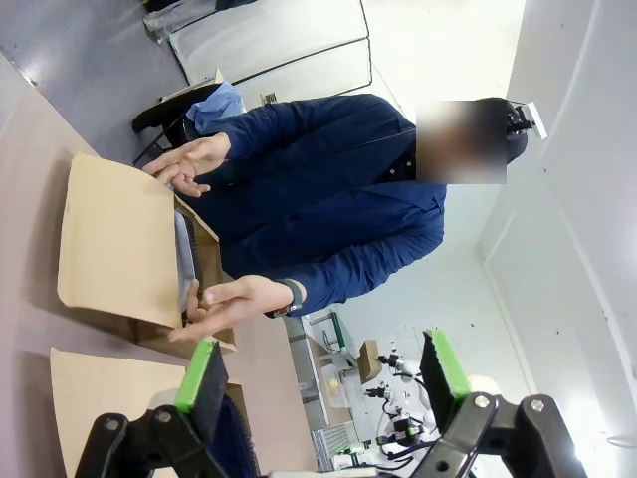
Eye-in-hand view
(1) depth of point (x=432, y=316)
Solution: About 3572mm.
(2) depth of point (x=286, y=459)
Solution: About 861mm.
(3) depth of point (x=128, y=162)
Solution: About 1778mm.
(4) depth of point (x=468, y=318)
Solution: About 3467mm.
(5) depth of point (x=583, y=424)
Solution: About 1970mm.
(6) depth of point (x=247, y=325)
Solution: About 954mm.
